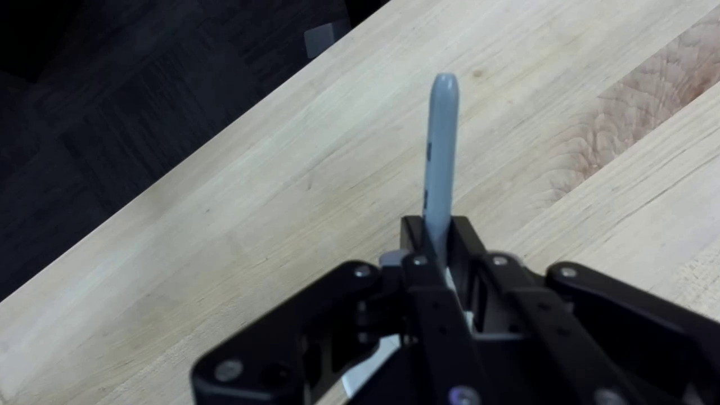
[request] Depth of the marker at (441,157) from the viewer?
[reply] 0.155 meters
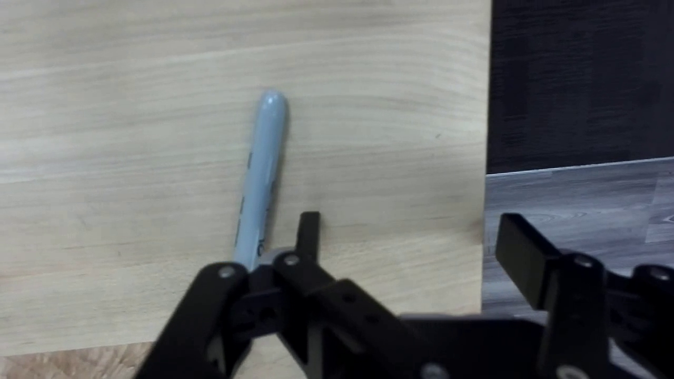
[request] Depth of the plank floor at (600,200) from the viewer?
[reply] 1.144 meters
